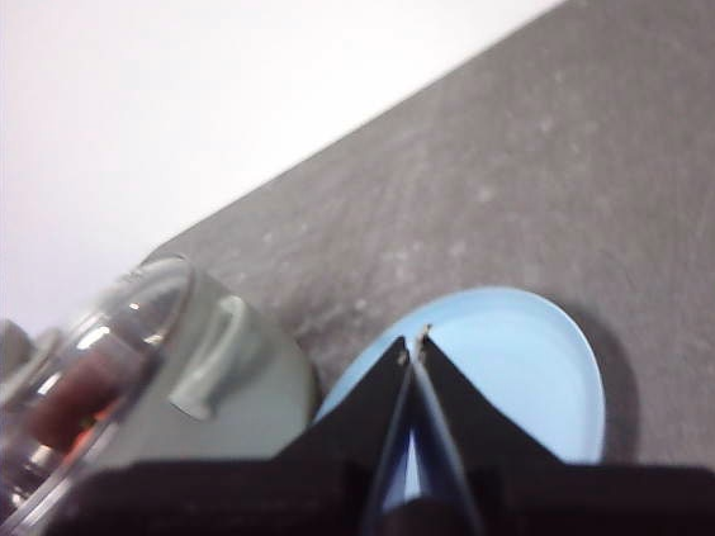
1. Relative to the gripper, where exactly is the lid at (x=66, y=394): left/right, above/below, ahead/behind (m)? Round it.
left by 0.24 m / down by 0.18 m / forward by 0.22 m
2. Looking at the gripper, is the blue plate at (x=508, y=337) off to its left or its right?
right
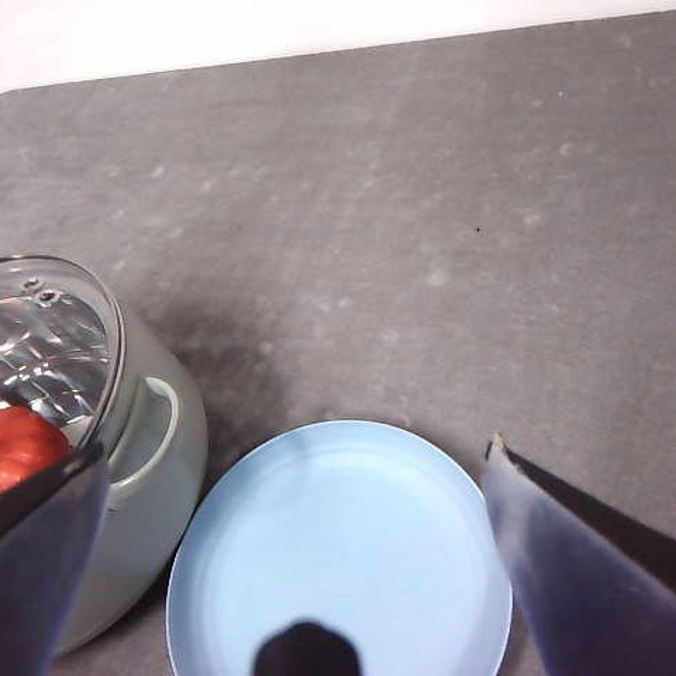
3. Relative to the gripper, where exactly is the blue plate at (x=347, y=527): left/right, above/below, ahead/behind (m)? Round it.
right by 0.03 m / down by 0.18 m / forward by 0.21 m
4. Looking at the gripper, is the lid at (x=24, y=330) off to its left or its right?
left
